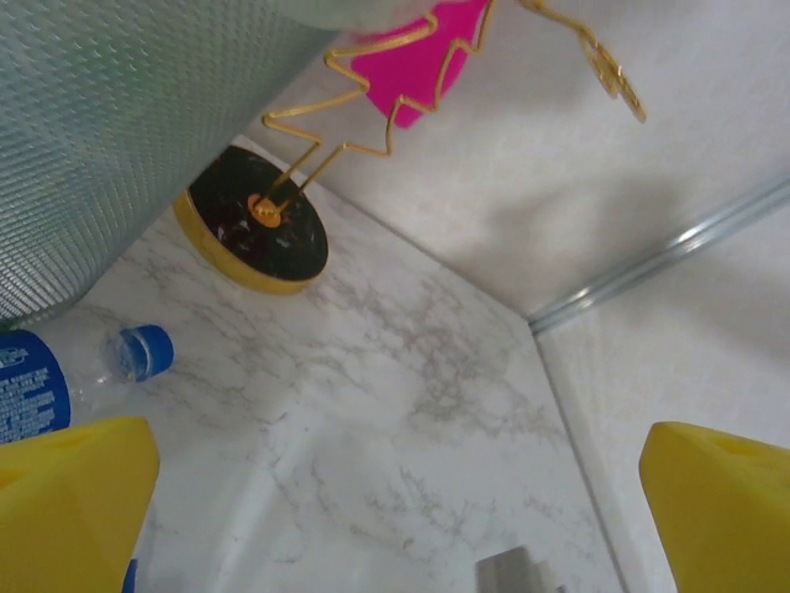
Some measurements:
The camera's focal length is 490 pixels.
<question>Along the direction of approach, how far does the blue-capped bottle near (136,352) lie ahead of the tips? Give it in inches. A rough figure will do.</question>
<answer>Approximately 6in.</answer>
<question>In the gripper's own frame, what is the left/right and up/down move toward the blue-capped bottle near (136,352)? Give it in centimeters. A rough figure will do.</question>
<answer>Move the gripper 15cm to the left and 9cm down.</answer>
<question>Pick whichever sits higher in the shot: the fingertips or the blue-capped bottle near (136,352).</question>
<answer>In the shot, the blue-capped bottle near (136,352) appears higher than the fingertips.</answer>
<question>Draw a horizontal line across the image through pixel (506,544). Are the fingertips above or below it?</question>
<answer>In the image, the fingertips are above pixel (506,544).</answer>
